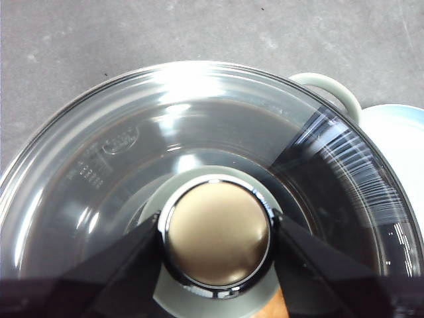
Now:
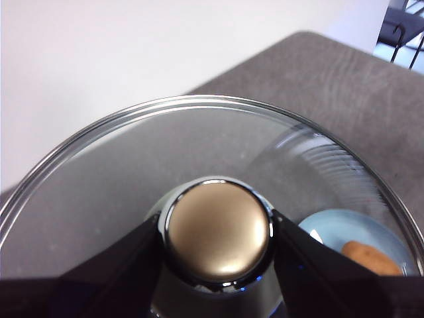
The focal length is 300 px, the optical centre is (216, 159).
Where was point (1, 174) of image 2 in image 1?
out of view
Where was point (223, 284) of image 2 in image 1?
moved
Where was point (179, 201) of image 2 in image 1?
moved
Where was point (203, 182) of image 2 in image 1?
moved
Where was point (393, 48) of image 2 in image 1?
out of view
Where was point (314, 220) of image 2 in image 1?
[372, 113]
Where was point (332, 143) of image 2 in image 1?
moved
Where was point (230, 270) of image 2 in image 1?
moved
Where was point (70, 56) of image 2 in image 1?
out of view
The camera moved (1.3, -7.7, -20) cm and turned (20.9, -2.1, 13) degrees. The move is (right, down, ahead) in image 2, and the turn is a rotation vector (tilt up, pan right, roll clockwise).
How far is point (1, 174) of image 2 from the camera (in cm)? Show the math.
Same point in image 1: out of view, so can't triangulate
Depth by eye: about 63.4 cm
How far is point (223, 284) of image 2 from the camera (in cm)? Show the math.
Same point in image 1: it moved, so can't triangulate
Depth by eye: about 9.4 cm
